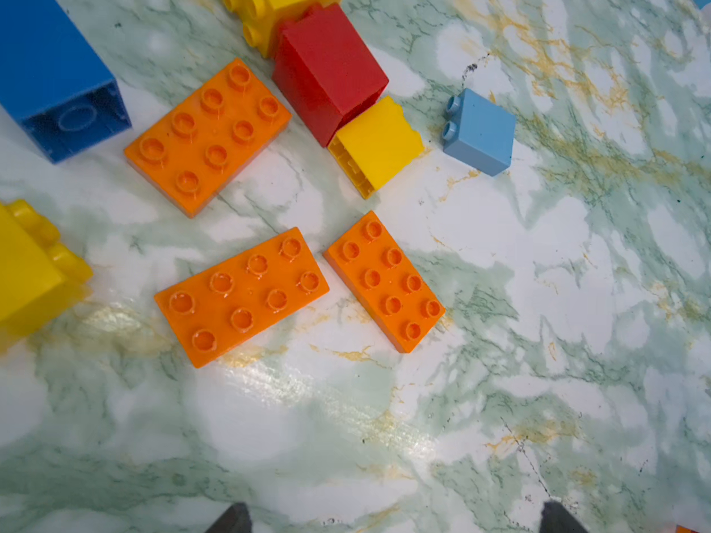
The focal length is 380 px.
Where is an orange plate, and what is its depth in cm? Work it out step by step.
Position in the image: (197, 147)
Endpoints: (155, 186), (261, 82)
Size in the image = sqrt((261 - 155)^2 + (186 - 82)^2) = 148 px
True size ≈ 6.5 cm
Depth = focal length * true size / size in the image = 380 * 6.5 / 148 = 16.7 cm
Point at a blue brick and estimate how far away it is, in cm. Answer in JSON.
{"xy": [8, 29], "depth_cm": 11.9}
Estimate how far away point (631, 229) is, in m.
0.301
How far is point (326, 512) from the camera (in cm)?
17.8
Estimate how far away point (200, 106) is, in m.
0.161
